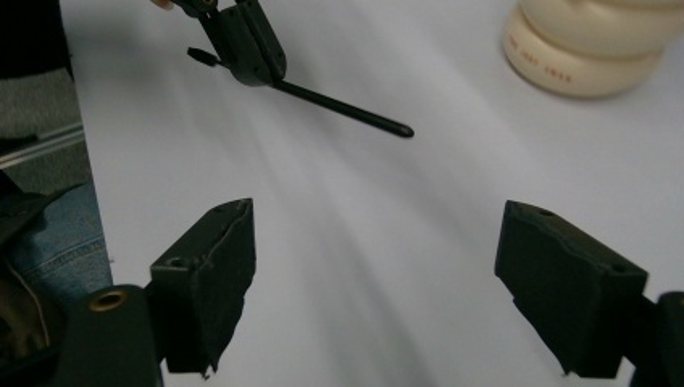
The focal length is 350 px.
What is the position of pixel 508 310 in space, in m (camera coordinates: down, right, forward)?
(0.058, 0.083, 0.174)

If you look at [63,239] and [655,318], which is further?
[63,239]

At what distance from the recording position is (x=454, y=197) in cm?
20.8

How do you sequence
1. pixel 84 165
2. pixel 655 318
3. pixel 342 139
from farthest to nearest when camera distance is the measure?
pixel 84 165
pixel 342 139
pixel 655 318

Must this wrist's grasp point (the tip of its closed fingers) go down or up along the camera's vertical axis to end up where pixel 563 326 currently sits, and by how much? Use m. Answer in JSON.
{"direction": "down", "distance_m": 0.021}

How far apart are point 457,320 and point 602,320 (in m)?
0.114

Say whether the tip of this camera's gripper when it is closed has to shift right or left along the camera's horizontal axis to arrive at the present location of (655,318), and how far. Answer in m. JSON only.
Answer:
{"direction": "right", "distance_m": 0.046}

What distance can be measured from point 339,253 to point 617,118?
0.673ft

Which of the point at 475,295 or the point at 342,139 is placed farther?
the point at 342,139

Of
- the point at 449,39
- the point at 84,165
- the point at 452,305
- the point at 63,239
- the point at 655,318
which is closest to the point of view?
the point at 655,318

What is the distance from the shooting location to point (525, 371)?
0.525 feet

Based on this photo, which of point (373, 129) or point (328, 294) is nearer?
point (328, 294)

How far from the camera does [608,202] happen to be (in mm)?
201

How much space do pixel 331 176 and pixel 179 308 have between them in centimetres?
15.9

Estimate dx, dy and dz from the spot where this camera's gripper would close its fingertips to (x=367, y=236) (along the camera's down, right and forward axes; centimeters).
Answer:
(1.8, 0.6, 8.6)

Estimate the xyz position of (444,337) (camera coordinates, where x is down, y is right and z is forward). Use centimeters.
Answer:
(7.0, 5.0, 16.9)

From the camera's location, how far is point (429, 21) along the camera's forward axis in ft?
0.957

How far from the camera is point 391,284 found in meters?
0.184

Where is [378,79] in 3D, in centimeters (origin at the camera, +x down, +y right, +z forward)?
(-8.4, 2.7, 26.1)

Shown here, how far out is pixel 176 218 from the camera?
21.1 centimetres

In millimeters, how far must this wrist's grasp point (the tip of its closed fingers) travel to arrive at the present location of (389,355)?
91

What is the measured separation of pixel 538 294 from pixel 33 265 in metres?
0.380

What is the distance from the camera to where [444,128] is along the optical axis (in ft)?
0.769

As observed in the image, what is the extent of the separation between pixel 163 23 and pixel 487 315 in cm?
34.2

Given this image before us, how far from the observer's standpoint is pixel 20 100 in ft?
3.737

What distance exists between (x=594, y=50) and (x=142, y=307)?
25.9 centimetres

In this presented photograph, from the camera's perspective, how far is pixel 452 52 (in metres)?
0.271
